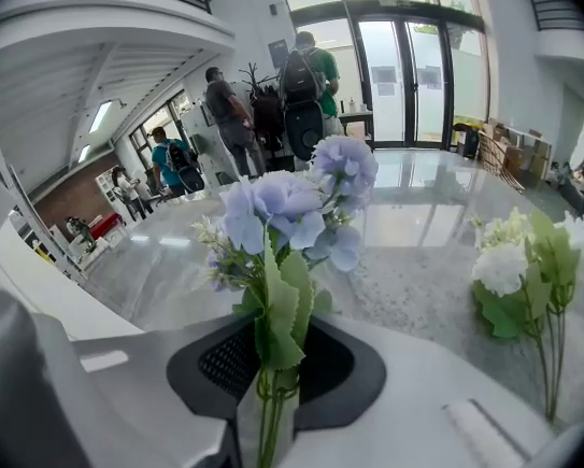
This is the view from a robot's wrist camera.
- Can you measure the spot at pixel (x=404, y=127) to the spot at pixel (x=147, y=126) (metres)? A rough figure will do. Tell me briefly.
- Roughly 6.3 m.
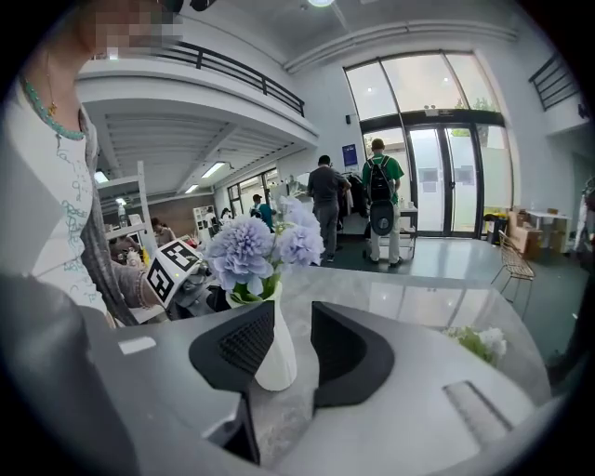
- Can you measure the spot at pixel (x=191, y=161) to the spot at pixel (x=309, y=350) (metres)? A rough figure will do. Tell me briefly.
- Roughly 4.2 m.
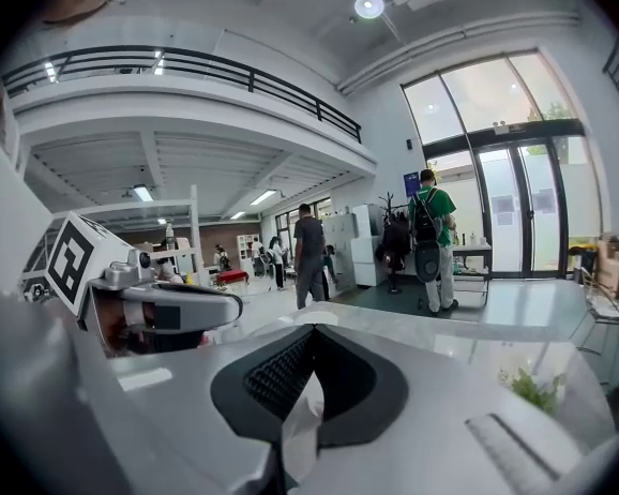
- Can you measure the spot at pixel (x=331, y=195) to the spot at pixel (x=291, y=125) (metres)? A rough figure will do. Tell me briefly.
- Roughly 2.6 m.
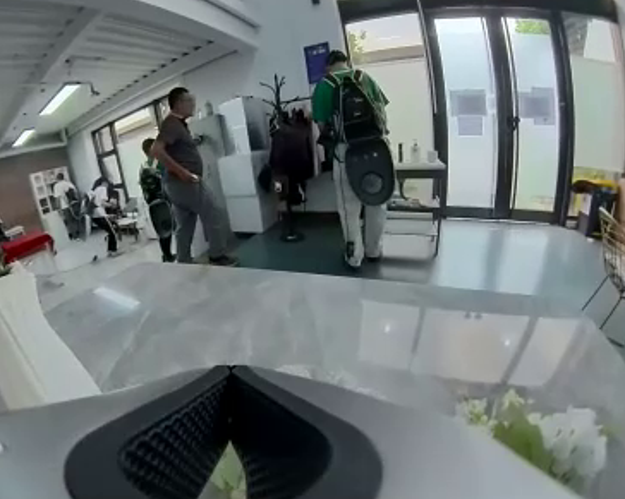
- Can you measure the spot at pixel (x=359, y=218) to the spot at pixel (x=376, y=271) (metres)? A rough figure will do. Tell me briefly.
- Roughly 0.5 m.
